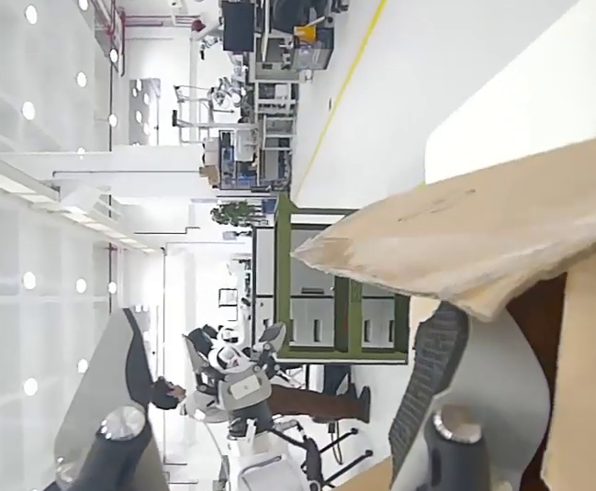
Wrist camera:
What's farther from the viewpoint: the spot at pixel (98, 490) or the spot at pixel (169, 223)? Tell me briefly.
The spot at pixel (169, 223) is farther.
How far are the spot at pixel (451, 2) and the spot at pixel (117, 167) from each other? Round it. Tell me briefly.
Best guess: 16 ft.
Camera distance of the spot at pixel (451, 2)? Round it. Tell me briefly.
Around 7 ft.
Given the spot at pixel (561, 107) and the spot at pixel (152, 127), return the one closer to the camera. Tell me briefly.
Looks like the spot at pixel (561, 107).
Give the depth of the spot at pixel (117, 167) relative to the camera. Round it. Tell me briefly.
Roughly 20 ft.
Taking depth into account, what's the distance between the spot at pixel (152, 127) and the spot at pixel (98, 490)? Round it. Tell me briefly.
Approximately 25 ft.
